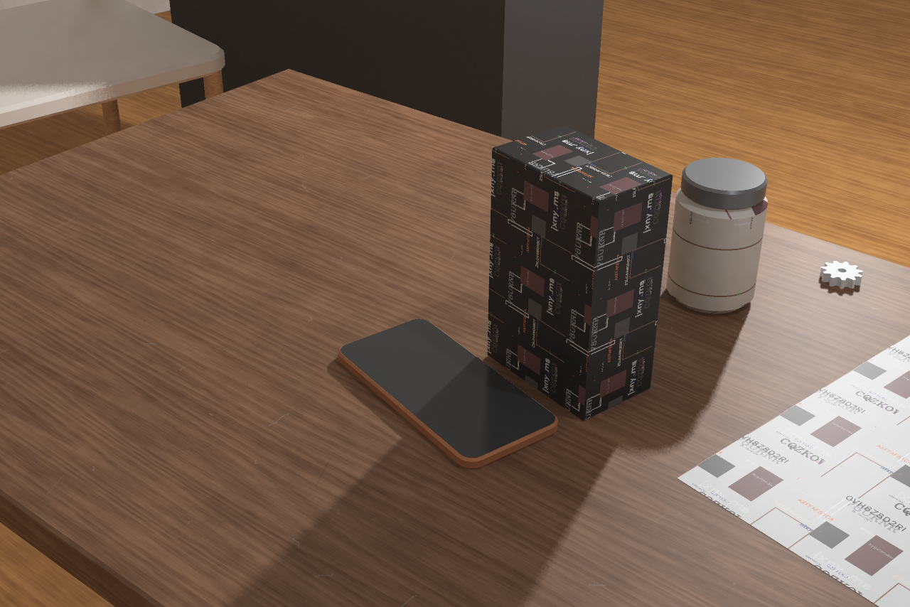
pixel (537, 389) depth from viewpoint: 33 inches.
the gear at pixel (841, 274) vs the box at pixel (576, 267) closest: The box.
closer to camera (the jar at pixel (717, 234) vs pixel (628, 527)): Pixel (628, 527).
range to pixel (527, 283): 32 inches.
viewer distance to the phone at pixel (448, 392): 32 inches.
